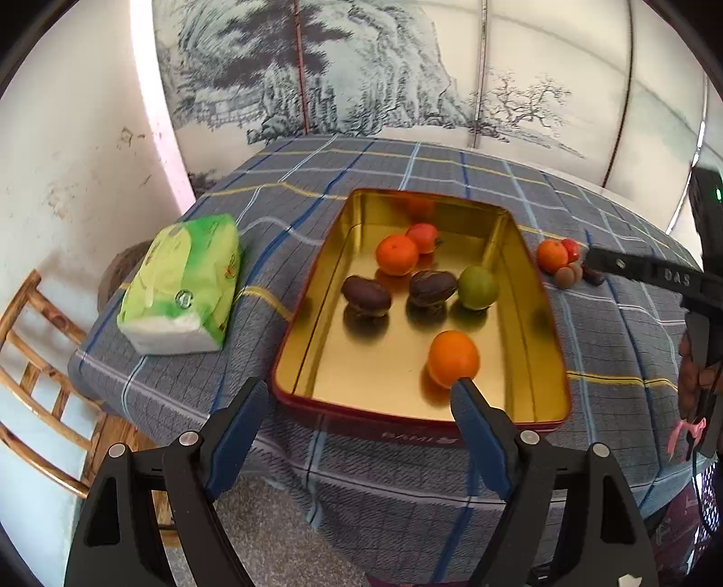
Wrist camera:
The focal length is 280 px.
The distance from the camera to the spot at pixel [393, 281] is 10 inches.
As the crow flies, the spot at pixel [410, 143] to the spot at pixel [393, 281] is 19 inches.
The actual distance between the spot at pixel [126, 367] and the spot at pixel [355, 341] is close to 9 inches.
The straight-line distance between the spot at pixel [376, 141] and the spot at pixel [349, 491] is 26 inches.
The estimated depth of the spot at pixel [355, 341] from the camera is 8 inches.
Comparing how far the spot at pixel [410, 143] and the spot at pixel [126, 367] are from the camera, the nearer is the spot at pixel [126, 367].
